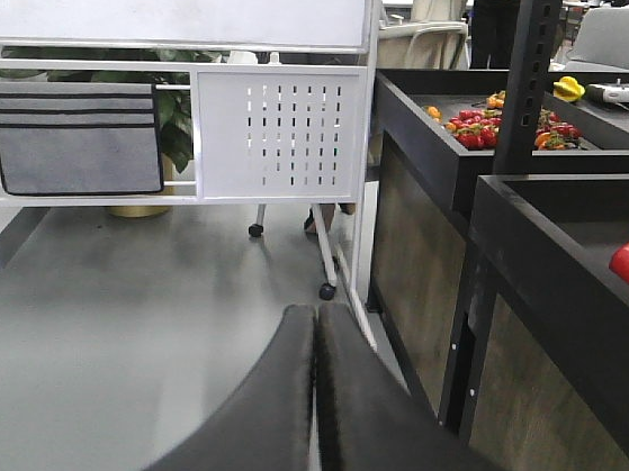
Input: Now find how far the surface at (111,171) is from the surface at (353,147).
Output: 2.1 feet.
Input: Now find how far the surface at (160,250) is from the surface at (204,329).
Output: 1.8 feet.
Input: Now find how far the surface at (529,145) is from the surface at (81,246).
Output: 5.9 feet.
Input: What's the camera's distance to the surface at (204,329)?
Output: 5.6 feet.
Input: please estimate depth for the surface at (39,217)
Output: 7.6 feet.
